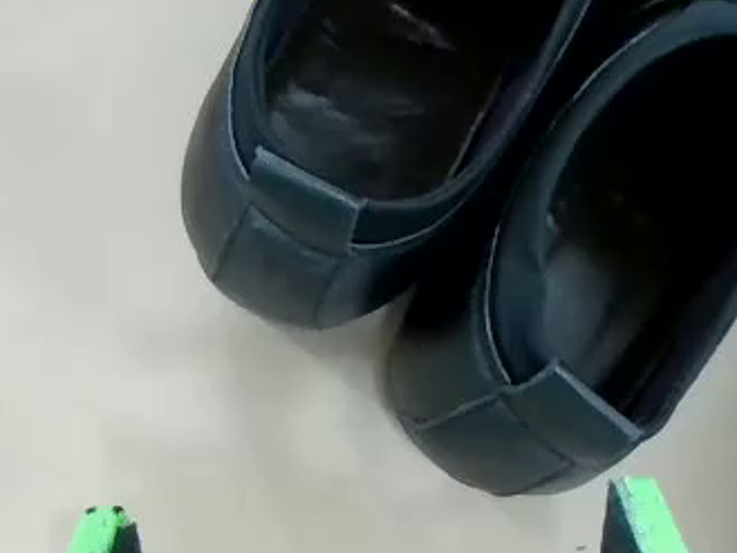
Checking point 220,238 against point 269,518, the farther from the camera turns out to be point 269,518.
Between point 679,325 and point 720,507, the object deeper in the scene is point 720,507.
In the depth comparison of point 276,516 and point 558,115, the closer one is point 558,115.
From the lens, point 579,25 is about 0.179 meters away.
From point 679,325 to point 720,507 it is 0.102 meters.
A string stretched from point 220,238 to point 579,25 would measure 0.095 meters.
